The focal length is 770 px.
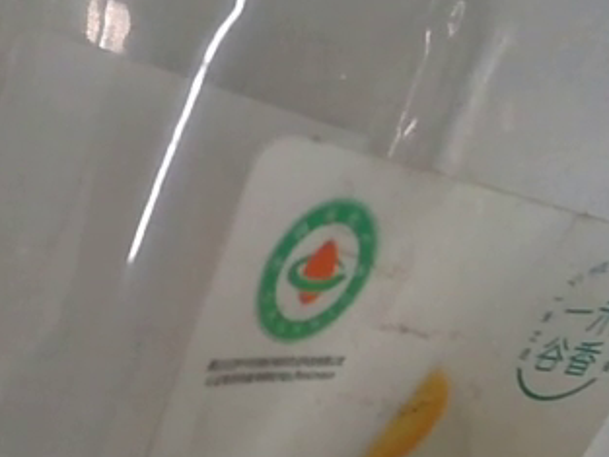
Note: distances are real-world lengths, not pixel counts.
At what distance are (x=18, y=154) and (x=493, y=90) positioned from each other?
7.6 centimetres

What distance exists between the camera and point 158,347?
5.17 inches

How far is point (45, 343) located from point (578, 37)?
9.9 cm

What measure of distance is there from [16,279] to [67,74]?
36 mm

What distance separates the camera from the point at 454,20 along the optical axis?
0.123 m

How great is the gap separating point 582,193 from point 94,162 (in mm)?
79

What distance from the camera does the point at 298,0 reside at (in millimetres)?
119

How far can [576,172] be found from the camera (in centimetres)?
13.2

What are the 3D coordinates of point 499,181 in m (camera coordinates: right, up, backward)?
(0.031, 0.007, -0.130)

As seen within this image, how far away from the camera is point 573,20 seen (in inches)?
4.95

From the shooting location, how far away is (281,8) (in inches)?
4.70

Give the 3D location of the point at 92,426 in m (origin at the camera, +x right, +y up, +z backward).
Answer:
(-0.038, -0.036, -0.133)

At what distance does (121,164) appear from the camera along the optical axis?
0.401 feet

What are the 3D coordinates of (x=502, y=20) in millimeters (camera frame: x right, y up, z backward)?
(29, 31, -124)

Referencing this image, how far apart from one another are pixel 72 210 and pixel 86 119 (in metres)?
0.015

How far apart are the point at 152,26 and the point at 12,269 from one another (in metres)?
0.047

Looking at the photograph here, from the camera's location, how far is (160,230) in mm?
126

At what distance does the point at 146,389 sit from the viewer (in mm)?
133
